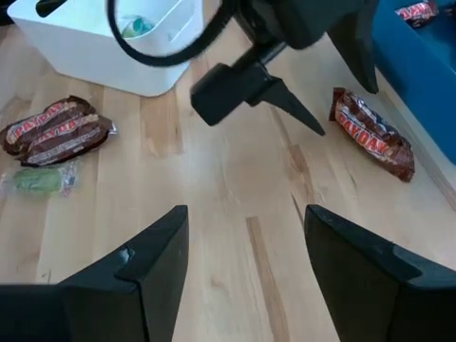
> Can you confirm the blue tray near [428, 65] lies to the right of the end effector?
Yes
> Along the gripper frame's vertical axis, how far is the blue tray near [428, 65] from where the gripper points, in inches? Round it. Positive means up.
2
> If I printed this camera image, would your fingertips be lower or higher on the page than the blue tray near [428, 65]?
Lower
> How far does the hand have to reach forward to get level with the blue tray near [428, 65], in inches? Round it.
7
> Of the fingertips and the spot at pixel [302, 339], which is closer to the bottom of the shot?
The spot at pixel [302, 339]
